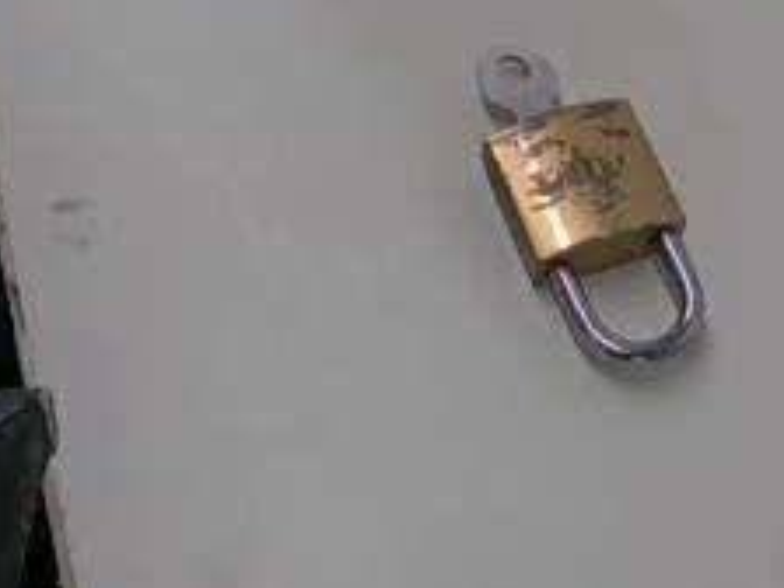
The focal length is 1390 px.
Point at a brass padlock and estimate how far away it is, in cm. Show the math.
Position in the image: (582, 187)
Edge pixels: (514, 231), (659, 171)
Size in pixels = √((659 − 514)² + (231 − 171)²) = 157 px
Physical size ≈ 2.4 cm
Depth = focal length × physical size ÷ size in pixels = 1390 × 2.4 ÷ 157 = 21.2 cm
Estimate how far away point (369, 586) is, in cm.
18.5
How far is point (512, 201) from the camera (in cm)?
20.3
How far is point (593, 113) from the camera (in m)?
0.208
